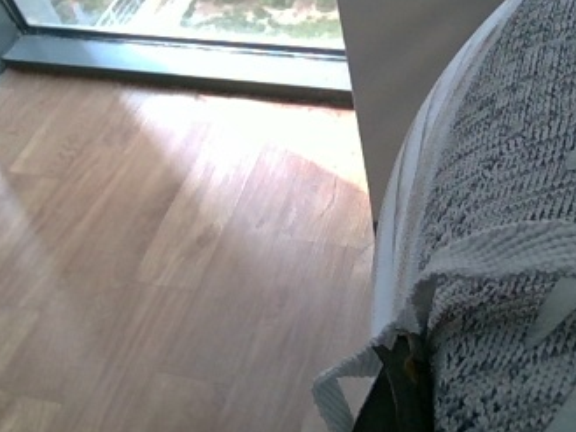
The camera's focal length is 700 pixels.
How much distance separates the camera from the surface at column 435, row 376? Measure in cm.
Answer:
Estimated at 8.5 cm.
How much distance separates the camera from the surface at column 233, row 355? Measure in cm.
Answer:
Estimated at 102.8 cm.
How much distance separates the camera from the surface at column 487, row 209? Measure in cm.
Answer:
Estimated at 10.3 cm.
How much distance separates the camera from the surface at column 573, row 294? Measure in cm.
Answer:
Estimated at 7.6 cm.
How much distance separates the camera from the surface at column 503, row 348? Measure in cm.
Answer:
Estimated at 7.9 cm.
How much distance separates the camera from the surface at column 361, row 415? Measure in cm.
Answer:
Estimated at 8.0 cm.
